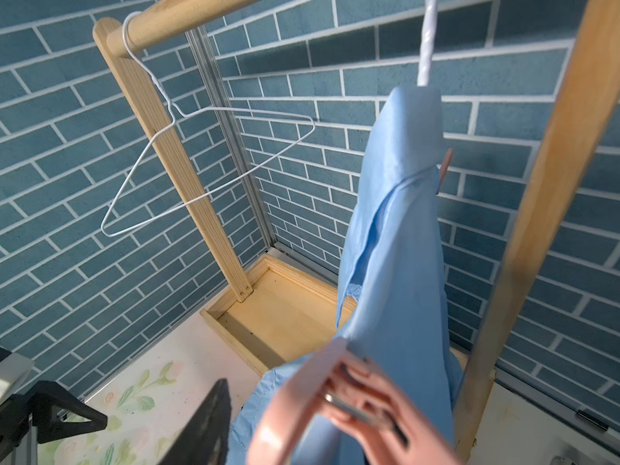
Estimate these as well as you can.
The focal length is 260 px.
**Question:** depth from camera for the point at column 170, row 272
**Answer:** Approx. 69.4 cm

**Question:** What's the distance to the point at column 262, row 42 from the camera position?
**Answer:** Approx. 47.5 cm

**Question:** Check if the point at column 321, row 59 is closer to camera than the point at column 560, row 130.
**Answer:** No

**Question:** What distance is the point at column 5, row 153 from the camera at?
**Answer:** Approx. 41.2 cm

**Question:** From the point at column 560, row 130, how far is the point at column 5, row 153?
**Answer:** Approx. 70.2 cm

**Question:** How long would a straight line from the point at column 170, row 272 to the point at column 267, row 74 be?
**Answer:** Approx. 52.7 cm

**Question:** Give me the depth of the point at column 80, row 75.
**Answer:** Approx. 45.5 cm

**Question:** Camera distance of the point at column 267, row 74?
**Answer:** Approx. 51.2 cm

